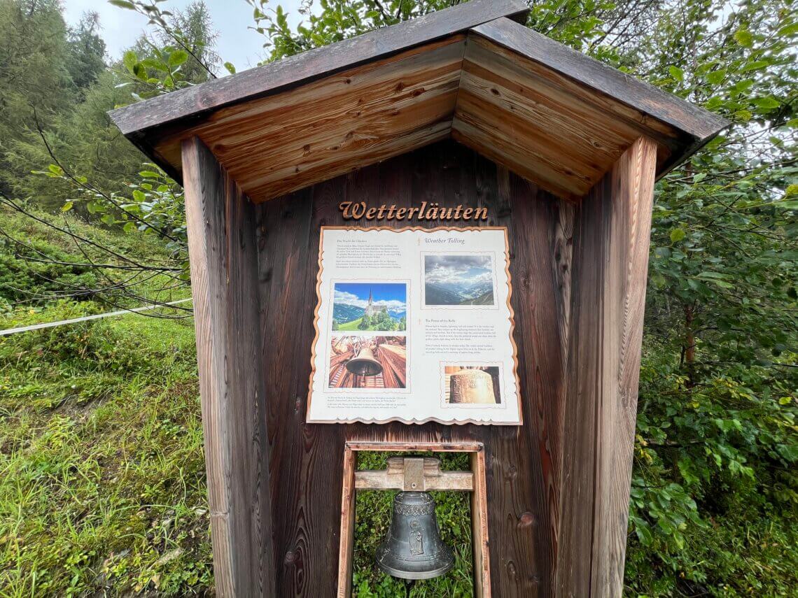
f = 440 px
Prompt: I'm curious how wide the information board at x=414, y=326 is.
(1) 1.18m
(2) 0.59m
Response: 2

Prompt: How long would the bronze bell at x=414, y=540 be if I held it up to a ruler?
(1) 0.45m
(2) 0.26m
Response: 2

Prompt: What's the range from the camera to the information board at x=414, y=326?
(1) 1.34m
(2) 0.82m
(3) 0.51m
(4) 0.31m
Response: 1

